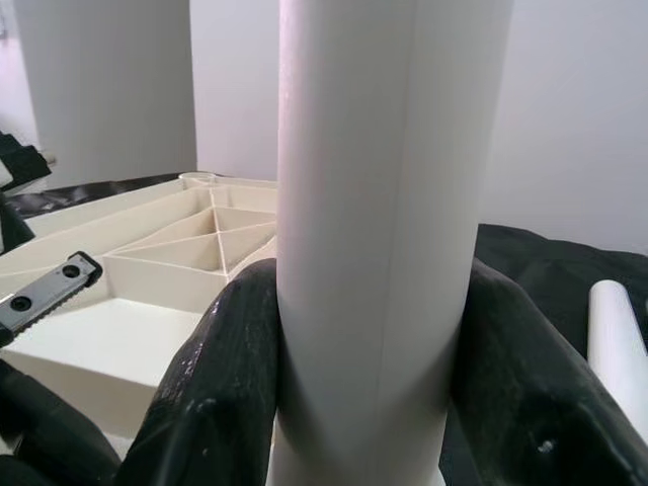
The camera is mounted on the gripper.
In this image, the depth of the tube at (x=375, y=201) is roughly 0.061 meters.
The spot at pixel (x=281, y=206) sits 0.068 meters from the camera.
The Euclidean distance from the spot at pixel (x=420, y=309) to the tube at (x=375, y=201) measures 0.019 meters.
In this image, the depth of the spot at pixel (x=341, y=430) is roughly 0.070 meters.
The spot at pixel (x=425, y=243) is at a depth of 0.062 meters.
The spot at pixel (x=421, y=276) appears at a camera distance of 0.064 meters.
